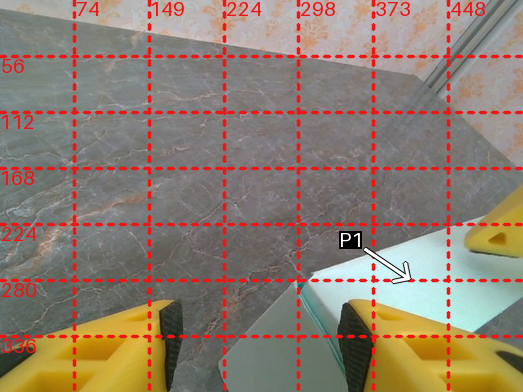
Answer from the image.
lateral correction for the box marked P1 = Right.
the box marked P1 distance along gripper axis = 1.3 in.
